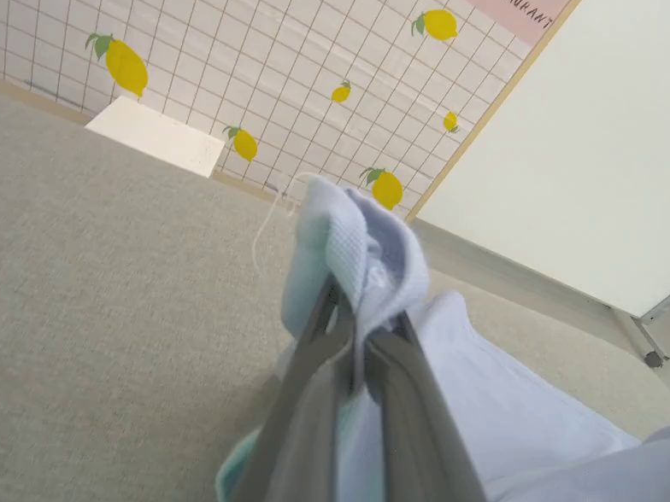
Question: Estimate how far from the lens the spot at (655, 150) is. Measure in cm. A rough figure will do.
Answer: 110

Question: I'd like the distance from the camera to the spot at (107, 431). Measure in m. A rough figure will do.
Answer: 0.21

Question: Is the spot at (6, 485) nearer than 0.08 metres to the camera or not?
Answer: no

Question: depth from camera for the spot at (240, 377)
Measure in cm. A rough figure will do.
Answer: 27

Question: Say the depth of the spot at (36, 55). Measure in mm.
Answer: 790

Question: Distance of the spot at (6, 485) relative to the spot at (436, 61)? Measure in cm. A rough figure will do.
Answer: 85

